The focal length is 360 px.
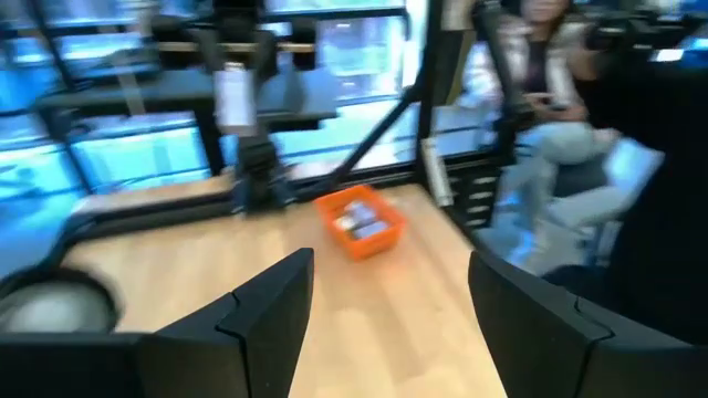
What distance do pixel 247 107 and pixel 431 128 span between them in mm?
502

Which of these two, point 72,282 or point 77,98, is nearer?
point 72,282

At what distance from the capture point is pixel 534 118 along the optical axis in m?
0.855

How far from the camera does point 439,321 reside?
1.741 ft

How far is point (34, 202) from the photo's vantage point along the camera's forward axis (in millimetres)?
2211

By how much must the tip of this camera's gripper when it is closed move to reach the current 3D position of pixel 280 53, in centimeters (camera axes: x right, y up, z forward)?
(-10.3, 19.8, 31.9)

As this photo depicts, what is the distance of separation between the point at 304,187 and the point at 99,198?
45.3 centimetres

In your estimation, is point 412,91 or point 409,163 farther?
point 409,163

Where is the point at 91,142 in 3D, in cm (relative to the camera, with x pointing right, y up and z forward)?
(-168.0, 38.3, 223.7)

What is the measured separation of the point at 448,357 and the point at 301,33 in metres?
0.453

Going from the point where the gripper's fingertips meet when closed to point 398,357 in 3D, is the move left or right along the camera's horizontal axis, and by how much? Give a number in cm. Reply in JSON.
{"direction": "right", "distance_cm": 4.6}

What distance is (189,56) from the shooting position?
1.370 feet

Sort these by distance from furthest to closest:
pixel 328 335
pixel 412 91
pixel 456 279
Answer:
1. pixel 412 91
2. pixel 456 279
3. pixel 328 335

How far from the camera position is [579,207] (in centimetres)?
90.5

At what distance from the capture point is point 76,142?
2038 mm

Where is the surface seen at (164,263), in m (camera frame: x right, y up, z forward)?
(-0.344, -0.109, 0.634)

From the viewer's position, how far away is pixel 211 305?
2.71 inches

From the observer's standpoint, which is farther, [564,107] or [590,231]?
[564,107]

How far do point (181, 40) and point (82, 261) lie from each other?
476 mm

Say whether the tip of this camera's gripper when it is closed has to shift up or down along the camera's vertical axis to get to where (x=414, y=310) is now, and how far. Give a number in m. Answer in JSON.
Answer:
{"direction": "down", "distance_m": 0.146}

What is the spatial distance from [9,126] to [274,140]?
3166 mm

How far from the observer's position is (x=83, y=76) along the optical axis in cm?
100.8

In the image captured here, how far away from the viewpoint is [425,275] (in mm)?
608

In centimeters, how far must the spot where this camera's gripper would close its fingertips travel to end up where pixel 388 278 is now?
50.8

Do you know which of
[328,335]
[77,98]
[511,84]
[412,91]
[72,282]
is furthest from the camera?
[77,98]

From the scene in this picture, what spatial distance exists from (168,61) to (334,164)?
20.18 inches

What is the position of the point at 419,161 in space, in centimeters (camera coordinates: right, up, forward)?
(14.4, 9.4, 82.7)
